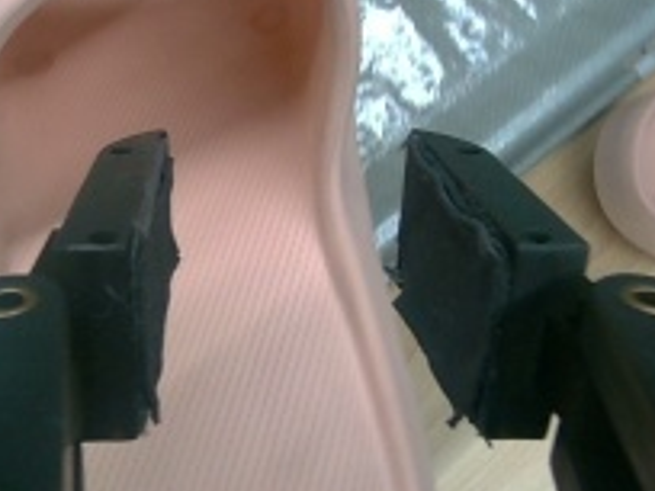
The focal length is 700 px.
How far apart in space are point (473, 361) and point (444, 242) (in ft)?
0.055

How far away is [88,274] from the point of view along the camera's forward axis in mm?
77

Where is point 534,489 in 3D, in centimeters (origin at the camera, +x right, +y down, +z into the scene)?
(10.0, 12.0, 36.4)

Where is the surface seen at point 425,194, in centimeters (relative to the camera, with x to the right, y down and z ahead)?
(1.4, -0.8, 10.5)

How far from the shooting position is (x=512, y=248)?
8.3 centimetres

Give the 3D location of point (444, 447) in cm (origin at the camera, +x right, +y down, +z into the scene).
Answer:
(5.7, 10.0, 36.2)

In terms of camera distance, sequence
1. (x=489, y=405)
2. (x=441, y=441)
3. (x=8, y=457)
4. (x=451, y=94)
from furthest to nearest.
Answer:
1. (x=441, y=441)
2. (x=451, y=94)
3. (x=489, y=405)
4. (x=8, y=457)

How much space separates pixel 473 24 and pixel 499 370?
15.1 centimetres

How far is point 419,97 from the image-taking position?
0.201m

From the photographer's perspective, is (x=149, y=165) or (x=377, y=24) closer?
(x=149, y=165)

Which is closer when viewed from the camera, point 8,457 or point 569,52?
point 8,457

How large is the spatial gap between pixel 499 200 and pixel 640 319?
2.3 centimetres

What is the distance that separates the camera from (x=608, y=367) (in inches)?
2.91

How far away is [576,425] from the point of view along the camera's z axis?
8.3cm

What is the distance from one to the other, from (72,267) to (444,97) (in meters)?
0.147

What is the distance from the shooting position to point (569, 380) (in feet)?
0.278

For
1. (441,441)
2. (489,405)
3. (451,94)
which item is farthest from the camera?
(441,441)

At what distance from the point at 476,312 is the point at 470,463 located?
295 millimetres

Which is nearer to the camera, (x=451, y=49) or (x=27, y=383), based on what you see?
(x=27, y=383)

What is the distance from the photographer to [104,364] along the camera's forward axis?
0.080 metres

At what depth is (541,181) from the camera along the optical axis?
1.364ft

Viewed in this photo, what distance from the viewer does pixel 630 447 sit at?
0.224 ft
